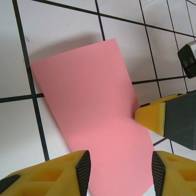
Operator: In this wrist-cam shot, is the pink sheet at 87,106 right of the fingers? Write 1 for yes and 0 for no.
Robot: 0
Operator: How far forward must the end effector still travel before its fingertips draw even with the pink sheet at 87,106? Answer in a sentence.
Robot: Looking down the gripper's axis, the fingertips are behind the pink sheet at 87,106 by 79 mm.
